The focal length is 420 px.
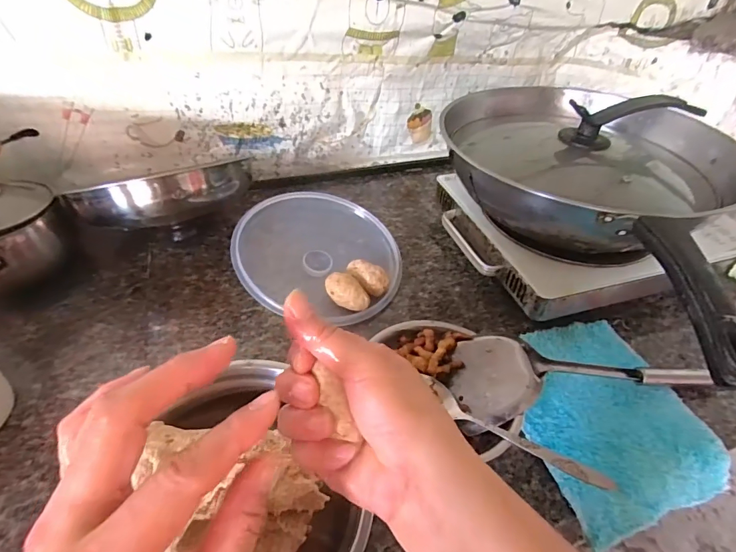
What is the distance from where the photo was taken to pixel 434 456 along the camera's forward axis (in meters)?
0.195

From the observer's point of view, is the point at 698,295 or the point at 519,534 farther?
the point at 698,295

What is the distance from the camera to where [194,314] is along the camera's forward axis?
1.596 ft

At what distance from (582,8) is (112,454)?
0.884 m

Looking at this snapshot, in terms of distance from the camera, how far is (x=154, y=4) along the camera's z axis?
1.650ft

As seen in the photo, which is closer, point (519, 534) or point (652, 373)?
point (519, 534)

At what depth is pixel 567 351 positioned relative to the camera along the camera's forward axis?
0.462 metres

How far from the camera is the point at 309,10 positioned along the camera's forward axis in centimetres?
57.0

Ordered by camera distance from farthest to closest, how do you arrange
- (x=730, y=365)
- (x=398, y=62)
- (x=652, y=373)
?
(x=398, y=62)
(x=652, y=373)
(x=730, y=365)

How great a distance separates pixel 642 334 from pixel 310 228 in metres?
0.442

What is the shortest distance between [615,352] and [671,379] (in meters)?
0.064

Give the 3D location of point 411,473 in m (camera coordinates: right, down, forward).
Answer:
(0.021, 0.094, 0.198)

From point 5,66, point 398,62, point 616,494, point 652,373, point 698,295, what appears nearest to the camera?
point 698,295

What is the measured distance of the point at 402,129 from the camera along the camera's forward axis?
2.488 ft

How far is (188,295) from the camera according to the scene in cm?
50.7

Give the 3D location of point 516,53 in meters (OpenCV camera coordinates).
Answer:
(0.262, -0.394, 0.738)

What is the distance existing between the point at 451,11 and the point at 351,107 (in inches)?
8.11

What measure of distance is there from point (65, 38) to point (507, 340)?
0.610 m

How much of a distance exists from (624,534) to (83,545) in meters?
0.386

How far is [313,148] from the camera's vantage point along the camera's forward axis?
71.9 cm

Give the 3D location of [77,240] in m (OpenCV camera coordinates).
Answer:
(-0.370, -0.045, 0.533)

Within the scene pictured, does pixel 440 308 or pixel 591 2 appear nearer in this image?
pixel 440 308

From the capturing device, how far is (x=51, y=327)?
46.1 cm
